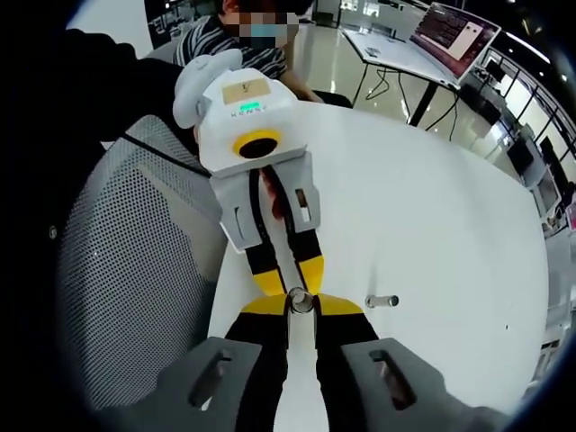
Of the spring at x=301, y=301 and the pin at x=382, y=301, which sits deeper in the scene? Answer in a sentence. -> The pin, it's more distant.
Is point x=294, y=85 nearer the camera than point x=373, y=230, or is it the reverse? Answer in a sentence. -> Point x=373, y=230 sits closer.
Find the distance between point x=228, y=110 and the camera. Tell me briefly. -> Around 0.080m.
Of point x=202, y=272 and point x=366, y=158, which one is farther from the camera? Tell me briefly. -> Point x=366, y=158, by depth.
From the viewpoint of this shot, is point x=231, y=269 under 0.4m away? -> yes
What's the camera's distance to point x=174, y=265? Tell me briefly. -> Around 0.180m.
